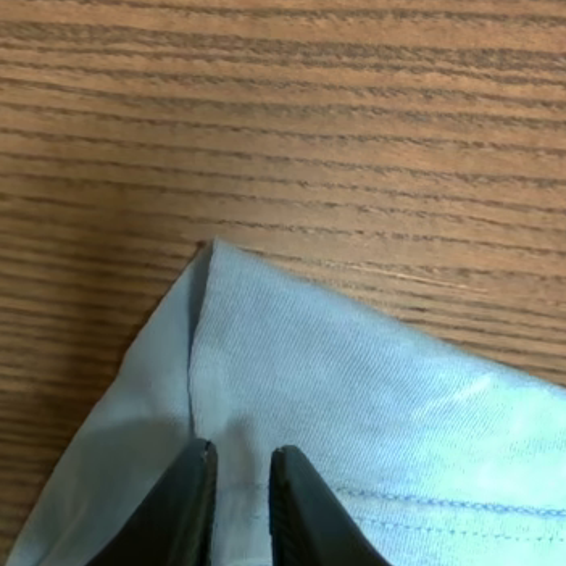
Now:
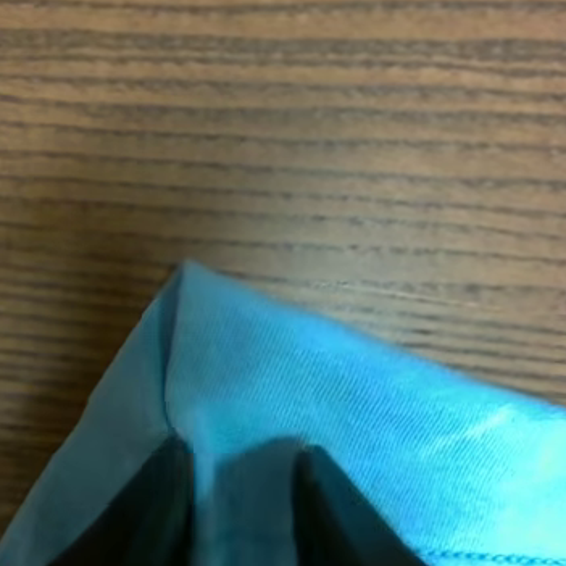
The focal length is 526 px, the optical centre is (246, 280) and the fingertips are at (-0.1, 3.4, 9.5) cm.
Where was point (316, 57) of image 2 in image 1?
[332, 59]
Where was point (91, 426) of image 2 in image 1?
[123, 384]
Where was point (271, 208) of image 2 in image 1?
[288, 195]
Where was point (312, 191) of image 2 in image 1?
[325, 180]
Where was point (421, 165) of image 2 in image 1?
[423, 160]
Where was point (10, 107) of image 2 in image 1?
[56, 95]
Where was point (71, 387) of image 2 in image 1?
[108, 349]
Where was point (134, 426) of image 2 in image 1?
[162, 381]
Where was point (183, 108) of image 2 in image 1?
[211, 102]
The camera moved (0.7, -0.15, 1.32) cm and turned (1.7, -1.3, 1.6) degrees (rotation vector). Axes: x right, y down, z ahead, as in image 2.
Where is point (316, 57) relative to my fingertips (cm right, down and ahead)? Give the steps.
Same point in image 1: (332, 59)
Lens distortion: small
With the camera's turn undone = (332, 59) rotated by (-1.7, 1.3, -1.6) degrees = (337, 74)
Shift in x = 337 - 316 = 21 px
Pixels from centre = 337 - 246 = 91 px
Depth = (focal length × move right - pixels from centre × move ahead) / shift = (526 × 0.7 - 91 × 1.32) / 21 = (368.2 - 120.12) / 21 = 248.08 / 21 = 11.8 cm
Right of the camera = (x - centre x) × depth / focal length = (316 - 246) × 11.8 / 526 = 1.6 cm
Down from the camera = (y - centre y) × depth / focal length = (57 - 280) × 11.8 / 526 = -5.0 cm
Offset = (right, down, depth) - fingertips = (1.6, -5.0, 11.8) - (-0.1, 3.4, 9.5) = (1.7, -8.4, 2.3) cm
Would closing now pinch that exact spot? no
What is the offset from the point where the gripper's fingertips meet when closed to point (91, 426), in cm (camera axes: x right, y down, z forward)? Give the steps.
Same point in image 1: (123, 384)
Lens distortion: small
With the camera's turn undone = (123, 384) rotated by (-1.7, 1.3, -1.6) degrees = (138, 403)
Shift in x = 138 - 91 = 47 px
Pixels from centre = 138 - 246 = -108 px
Depth = (focal length × move right - pixels from centre × move ahead) / shift = (526 × 0.7 - (-108) × 1.32) / 47 = (368.2 - (-142.56)) / 47 = 510.76 / 47 = 10.9 cm
Right of the camera = (x - centre x) × depth / focal length = (91 - 246) × 10.9 / 526 = -3.2 cm
Down from the camera = (y - centre y) × depth / focal length = (426 - 280) × 10.9 / 526 = 3.0 cm
Offset = (right, down, depth) - fingertips = (-3.2, 3.0, 10.9) - (-0.1, 3.4, 9.5) = (-3.1, -0.4, 1.4) cm
Would closing now pinch that exact spot? maybe
